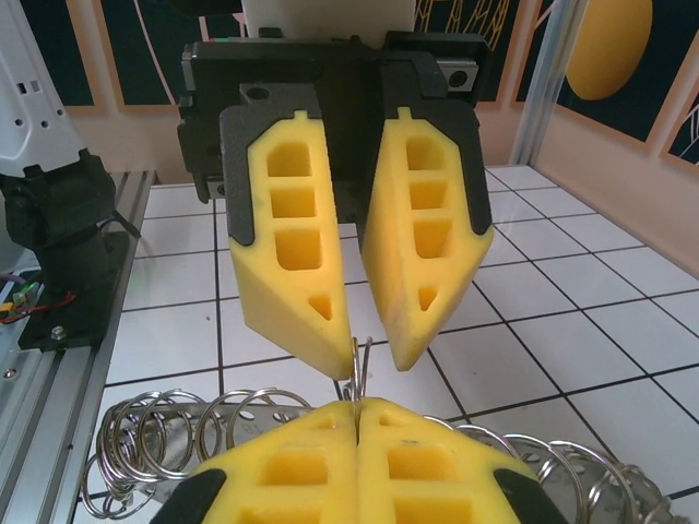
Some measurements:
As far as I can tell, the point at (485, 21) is 73.9 centimetres from the camera.
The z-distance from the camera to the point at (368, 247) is 14.5 centimetres.
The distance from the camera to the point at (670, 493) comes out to 32.2 centimetres.
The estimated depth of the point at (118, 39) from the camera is 61.7 centimetres.
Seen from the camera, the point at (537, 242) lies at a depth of 61.1 centimetres.
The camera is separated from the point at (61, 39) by 60.1 centimetres.
